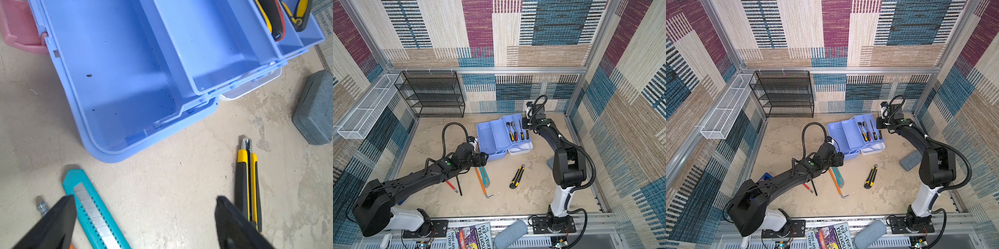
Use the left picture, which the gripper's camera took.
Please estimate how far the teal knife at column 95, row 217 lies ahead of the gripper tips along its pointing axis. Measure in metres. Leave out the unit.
0.059
